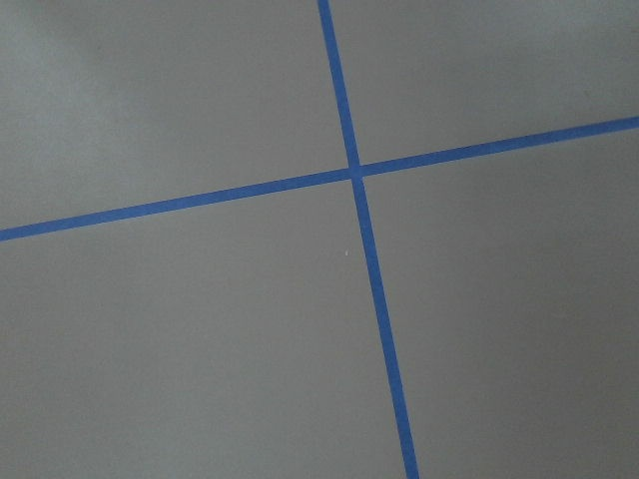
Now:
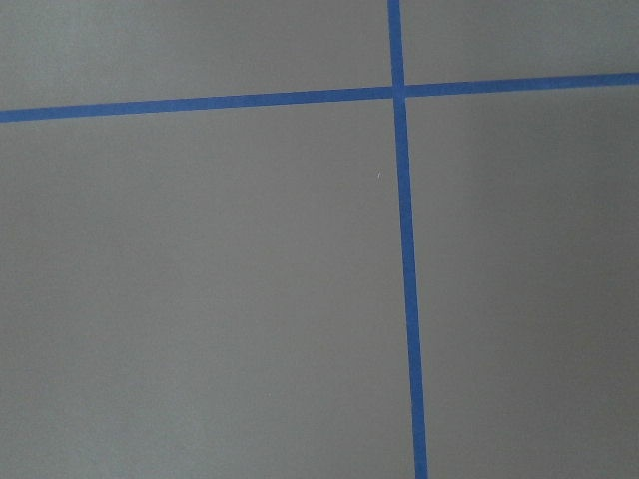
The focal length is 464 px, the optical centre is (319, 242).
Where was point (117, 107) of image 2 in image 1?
[93, 217]
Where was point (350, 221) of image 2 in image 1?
[324, 300]
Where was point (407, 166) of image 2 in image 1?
[373, 241]
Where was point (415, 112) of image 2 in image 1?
[374, 189]
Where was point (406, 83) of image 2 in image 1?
[362, 163]
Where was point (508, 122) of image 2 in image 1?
[464, 188]
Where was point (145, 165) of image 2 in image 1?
[123, 268]
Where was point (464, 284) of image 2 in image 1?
[443, 351]
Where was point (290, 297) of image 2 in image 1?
[273, 383]
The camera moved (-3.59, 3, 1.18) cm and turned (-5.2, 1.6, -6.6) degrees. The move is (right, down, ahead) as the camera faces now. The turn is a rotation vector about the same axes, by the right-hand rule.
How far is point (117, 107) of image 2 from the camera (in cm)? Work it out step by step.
In image 1: (93, 217)
Lens distortion: small
Corrected for the turn = (93, 217) rotated by (5.2, -1.6, 6.6) degrees = (81, 146)
Disparity in y = 146 - 107 = 39 px
Pixels from centre = 146 - 242 = -96 px
Depth = (focal length * move down - pixels from centre * move ahead) / disparity = (464 * 3 - (-96) * 1.18) / 39 = (1392 - (-113.28)) / 39 = 1505.28 / 39 = 38.6 cm
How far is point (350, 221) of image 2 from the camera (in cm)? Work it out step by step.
In image 1: (324, 300)
Lens distortion: small
Corrected for the turn = (324, 300) rotated by (5.2, -1.6, 6.6) degrees = (307, 257)
Disparity in x = 307 - 350 = -43 px
Pixels from centre = 307 - 319 = -12 px
Depth = (focal length * move right - pixels from centre * move ahead) / disparity = (464 * (-3.59) - (-12) * 1.18) / (-43) = (-1665.76 - (-14.16)) / (-43) = -1651.6 / (-43) = 38.4 cm
